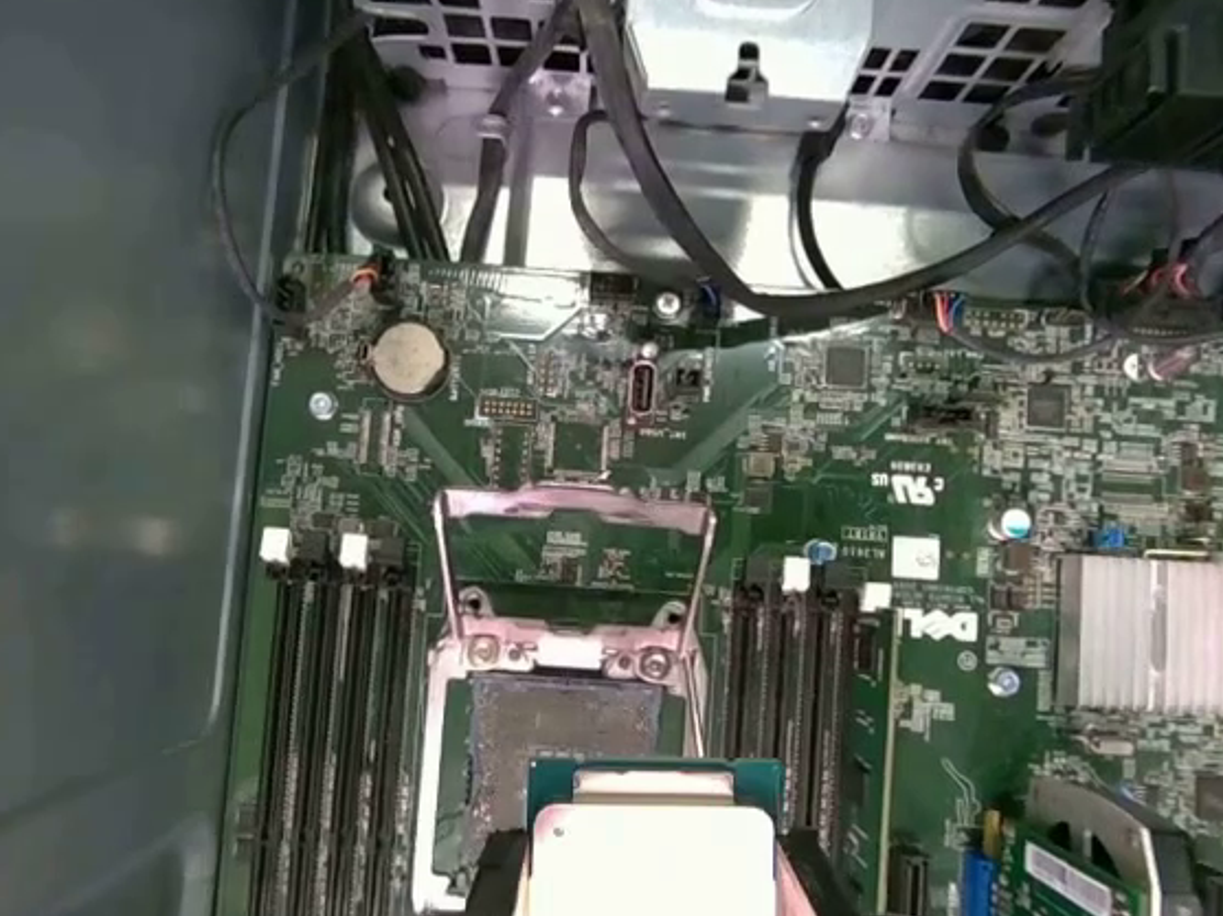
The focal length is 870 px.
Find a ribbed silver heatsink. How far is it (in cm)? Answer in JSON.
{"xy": [1149, 629], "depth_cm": 23.1}
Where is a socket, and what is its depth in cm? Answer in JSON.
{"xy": [565, 736], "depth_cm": 23.5}
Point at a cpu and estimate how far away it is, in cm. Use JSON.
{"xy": [651, 914], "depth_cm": 15.0}
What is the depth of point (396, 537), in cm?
23.5
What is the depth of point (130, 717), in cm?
18.9
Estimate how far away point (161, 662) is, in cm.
20.2
